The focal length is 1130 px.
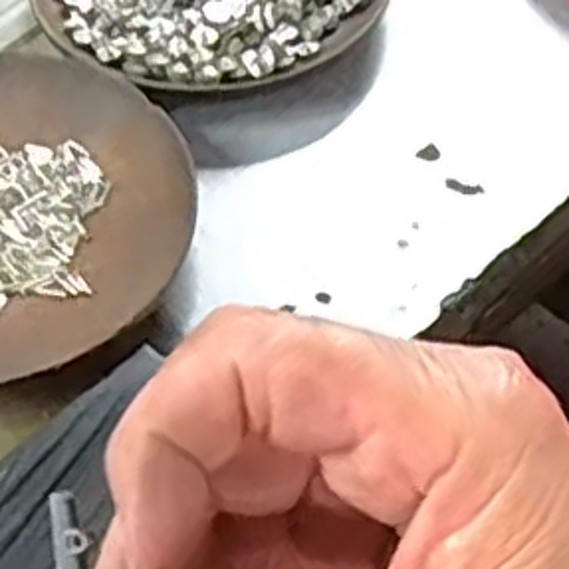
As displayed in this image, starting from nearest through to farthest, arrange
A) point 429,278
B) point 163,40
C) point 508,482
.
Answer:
point 508,482
point 429,278
point 163,40

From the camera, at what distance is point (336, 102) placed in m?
0.350

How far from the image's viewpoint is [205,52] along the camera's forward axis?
341 mm

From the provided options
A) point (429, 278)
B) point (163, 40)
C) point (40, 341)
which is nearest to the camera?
point (40, 341)

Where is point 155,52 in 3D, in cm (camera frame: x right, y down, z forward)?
(-3.9, -6.9, 34.3)

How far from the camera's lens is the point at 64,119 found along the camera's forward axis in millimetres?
330

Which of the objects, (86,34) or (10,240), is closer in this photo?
(10,240)

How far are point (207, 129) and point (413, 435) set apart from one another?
0.193 m

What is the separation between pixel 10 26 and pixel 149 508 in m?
0.243

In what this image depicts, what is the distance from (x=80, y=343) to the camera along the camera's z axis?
10.92 inches

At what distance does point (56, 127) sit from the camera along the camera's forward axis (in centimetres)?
32.8

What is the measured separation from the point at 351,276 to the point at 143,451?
152mm

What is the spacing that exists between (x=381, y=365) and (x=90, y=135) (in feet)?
0.593

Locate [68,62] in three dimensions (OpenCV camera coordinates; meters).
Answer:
(-0.065, -0.066, 0.342)

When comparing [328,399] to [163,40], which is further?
[163,40]

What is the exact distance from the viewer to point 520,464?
0.168 m

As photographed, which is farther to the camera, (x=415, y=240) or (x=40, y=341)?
(x=415, y=240)

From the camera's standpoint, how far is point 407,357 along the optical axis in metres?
0.172

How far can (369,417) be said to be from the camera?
0.554ft

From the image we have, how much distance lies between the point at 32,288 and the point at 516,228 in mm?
135

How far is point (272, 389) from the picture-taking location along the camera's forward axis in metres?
0.168

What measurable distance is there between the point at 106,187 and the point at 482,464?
17.7 centimetres

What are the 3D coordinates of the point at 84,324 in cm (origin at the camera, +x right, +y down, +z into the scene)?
(-5.1, 1.0, 28.3)
